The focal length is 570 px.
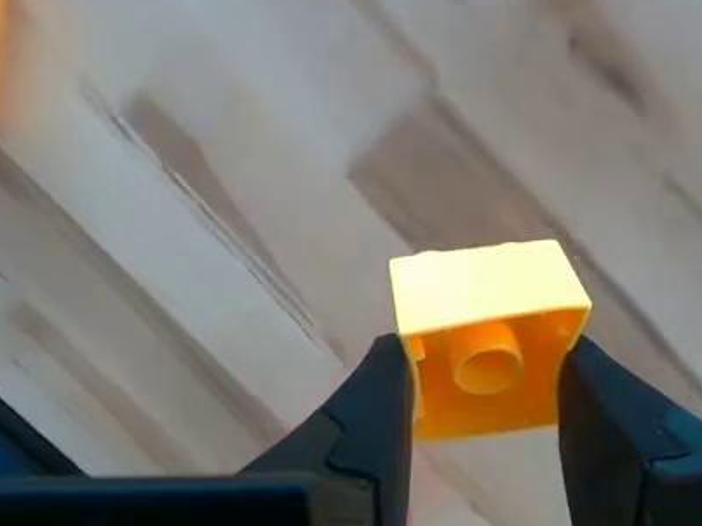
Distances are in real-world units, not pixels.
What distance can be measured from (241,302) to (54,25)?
0.11 meters

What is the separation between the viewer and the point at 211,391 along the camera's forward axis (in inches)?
8.95

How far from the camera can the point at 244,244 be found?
0.20 meters

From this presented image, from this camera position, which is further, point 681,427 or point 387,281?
point 387,281

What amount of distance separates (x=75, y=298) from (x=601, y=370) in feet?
0.67

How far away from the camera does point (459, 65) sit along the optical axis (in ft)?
0.53

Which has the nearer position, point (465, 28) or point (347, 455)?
point (347, 455)

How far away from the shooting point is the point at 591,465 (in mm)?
77

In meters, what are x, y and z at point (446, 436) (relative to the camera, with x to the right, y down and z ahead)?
(0.018, 0.033, 0.105)

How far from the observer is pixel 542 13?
151mm

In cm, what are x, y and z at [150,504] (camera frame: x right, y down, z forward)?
(-1.2, 1.5, 3.7)

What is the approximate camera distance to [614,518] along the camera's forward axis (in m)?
0.07

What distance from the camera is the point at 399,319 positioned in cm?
9.3

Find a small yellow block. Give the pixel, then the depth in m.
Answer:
(485,342), 0.090 m

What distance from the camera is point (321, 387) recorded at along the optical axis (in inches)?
8.40

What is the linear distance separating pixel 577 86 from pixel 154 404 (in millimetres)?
197

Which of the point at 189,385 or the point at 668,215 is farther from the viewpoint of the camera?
the point at 189,385

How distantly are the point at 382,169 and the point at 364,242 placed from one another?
25mm
